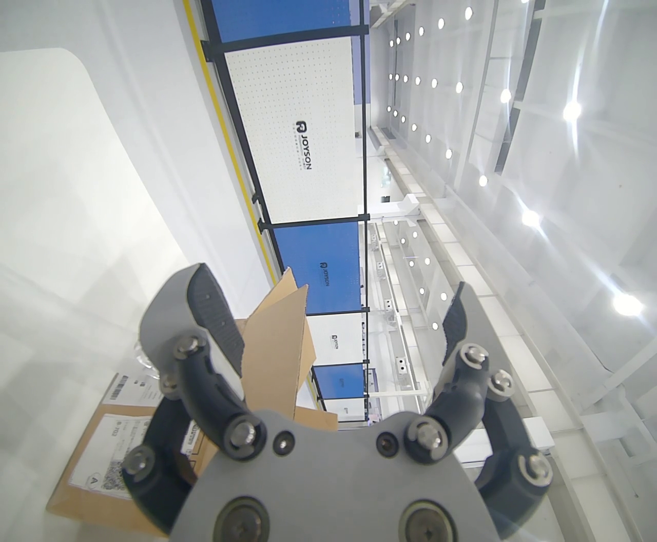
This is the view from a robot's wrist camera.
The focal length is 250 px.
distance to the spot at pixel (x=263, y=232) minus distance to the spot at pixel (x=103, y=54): 6.0 feet
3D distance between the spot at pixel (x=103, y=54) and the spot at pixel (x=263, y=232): 6.2 feet
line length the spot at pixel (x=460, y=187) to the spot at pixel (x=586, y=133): 12.4 feet
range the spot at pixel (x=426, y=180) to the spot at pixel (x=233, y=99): 27.8 feet
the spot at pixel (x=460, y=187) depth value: 25.1 feet
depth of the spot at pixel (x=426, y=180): 29.6 feet
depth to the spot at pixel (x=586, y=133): 12.8 feet
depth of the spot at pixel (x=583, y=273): 14.4 feet
